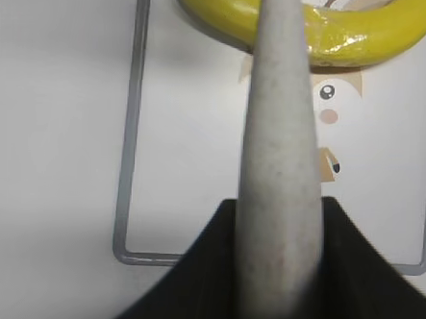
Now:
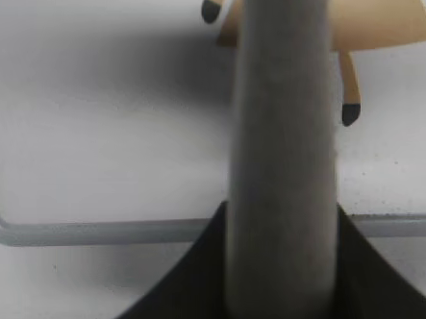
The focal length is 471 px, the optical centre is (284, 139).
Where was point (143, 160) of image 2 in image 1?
[206, 223]
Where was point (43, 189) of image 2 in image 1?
[153, 234]
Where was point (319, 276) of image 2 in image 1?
on the gripper
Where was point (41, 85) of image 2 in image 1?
[169, 184]
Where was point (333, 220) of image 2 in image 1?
on the gripper
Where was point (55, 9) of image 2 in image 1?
[185, 153]
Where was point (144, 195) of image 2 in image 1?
hidden
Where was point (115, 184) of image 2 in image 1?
[190, 233]
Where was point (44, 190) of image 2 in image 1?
[153, 235]
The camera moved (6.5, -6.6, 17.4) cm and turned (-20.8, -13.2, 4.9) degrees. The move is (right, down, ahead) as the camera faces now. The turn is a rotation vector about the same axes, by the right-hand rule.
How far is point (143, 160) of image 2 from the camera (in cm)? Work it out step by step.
In image 1: (206, 223)
Lens distortion: small
With the camera's turn undone = (206, 223) rotated by (20.8, 13.2, -4.9) degrees = (316, 51)
Disparity in x = 316 - 143 = 173 px
Pixels from centre = 316 - 284 = 32 px
Depth = (focal length * move right - pixels from centre * move ahead) / disparity = (471 * 6.5 - 32 * 17.4) / 173 = (3061.5 - 556.8) / 173 = 2504.7 / 173 = 14.5 cm
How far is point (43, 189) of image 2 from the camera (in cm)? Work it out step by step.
In image 1: (153, 234)
Lens distortion: small
With the camera's turn undone = (153, 234) rotated by (20.8, 13.2, -4.9) degrees = (267, 66)
Disparity in x = 267 - 43 = 224 px
Pixels from centre = 267 - 284 = -17 px
Depth = (focal length * move right - pixels from centre * move ahead) / disparity = (471 * 6.5 - (-17) * 17.4) / 224 = (3061.5 - (-295.8)) / 224 = 3357.3 / 224 = 15.0 cm
